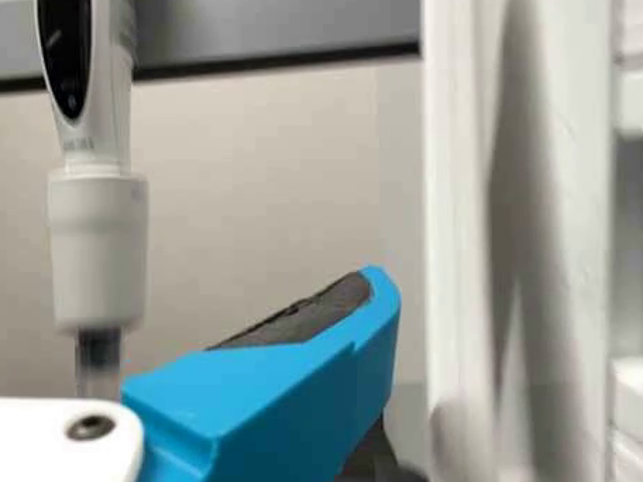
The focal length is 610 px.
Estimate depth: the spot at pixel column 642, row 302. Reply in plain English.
The range from the camera to the spot at pixel column 642, row 302 is 175mm.

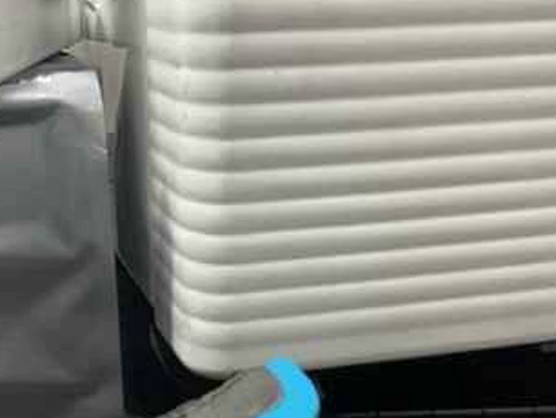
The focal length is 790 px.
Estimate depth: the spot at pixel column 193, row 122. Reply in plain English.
The range from the camera to the spot at pixel column 193, row 122 is 184mm.

